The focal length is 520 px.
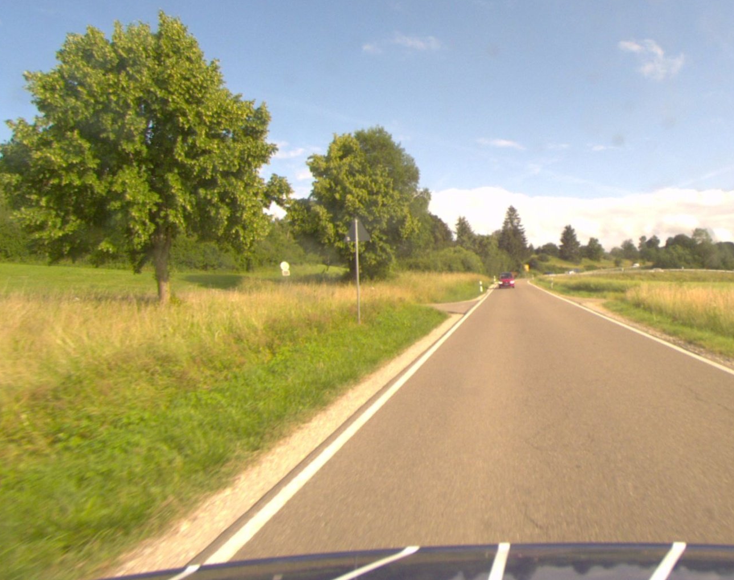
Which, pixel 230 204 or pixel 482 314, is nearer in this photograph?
pixel 230 204

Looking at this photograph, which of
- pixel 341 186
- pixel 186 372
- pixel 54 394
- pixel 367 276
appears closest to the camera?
pixel 54 394

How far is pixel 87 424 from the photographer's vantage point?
256 inches

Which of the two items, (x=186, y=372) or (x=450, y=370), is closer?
(x=186, y=372)

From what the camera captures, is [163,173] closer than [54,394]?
No

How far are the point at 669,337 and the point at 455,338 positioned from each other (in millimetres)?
5551

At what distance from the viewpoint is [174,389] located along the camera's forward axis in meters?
8.12

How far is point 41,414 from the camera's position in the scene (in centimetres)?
635

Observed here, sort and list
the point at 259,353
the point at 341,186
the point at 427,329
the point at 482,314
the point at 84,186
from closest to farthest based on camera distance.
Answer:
the point at 259,353, the point at 427,329, the point at 84,186, the point at 482,314, the point at 341,186

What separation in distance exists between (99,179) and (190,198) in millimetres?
4592

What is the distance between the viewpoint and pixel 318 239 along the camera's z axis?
39.6 metres

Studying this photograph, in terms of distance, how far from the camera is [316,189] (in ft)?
127

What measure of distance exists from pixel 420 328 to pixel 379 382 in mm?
7780

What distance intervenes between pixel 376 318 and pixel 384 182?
76.6 ft

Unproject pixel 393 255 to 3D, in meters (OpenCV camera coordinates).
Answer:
(2.31, -2.55, 39.10)

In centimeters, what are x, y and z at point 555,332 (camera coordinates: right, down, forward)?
(518, 119, 1346)

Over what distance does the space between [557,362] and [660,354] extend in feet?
7.08

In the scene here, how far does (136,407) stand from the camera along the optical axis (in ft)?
24.2

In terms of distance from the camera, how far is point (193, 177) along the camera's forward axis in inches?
715

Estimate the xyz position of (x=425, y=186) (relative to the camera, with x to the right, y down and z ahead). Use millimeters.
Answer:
(5500, -9127, 45994)

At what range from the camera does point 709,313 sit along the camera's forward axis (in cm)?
1355

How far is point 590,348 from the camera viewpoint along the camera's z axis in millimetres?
10415

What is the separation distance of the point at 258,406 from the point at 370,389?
170cm
